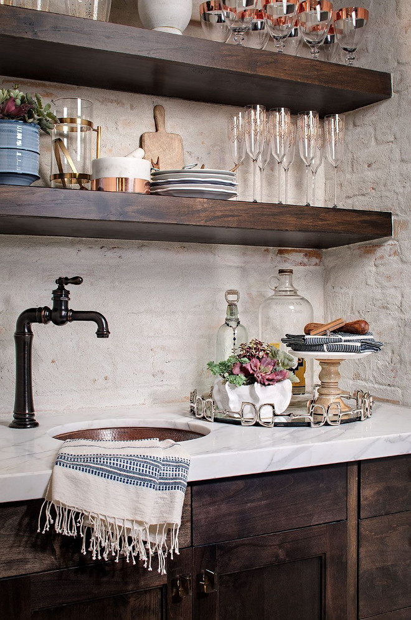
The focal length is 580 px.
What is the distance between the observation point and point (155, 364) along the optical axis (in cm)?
187

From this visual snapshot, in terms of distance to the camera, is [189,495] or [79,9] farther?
[79,9]

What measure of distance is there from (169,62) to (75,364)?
0.90 m

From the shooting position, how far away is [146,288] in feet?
6.09

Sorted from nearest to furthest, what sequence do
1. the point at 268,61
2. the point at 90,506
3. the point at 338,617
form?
1. the point at 90,506
2. the point at 338,617
3. the point at 268,61

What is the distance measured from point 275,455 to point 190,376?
654 mm

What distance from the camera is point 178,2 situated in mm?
1628

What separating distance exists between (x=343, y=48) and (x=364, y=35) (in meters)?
0.13

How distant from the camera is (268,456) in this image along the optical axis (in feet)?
4.27

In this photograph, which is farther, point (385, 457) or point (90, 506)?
point (385, 457)

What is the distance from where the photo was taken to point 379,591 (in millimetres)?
1451

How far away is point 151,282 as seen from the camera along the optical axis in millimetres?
1862

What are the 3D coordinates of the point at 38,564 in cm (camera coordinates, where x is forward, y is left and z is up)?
(113, 32, -49)

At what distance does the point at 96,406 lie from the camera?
1787 mm

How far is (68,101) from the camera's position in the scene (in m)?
1.56

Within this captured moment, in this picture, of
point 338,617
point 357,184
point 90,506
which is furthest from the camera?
point 357,184

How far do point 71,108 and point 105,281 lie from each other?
514 mm

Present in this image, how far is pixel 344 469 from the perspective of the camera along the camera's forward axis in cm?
141

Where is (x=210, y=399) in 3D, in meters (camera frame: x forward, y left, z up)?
(1.70, -0.02, -0.26)

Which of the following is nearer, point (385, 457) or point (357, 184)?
point (385, 457)

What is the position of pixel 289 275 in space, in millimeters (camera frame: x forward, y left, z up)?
(1883, -273, 111)

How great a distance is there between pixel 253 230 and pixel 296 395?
541mm

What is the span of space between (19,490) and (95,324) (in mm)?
738
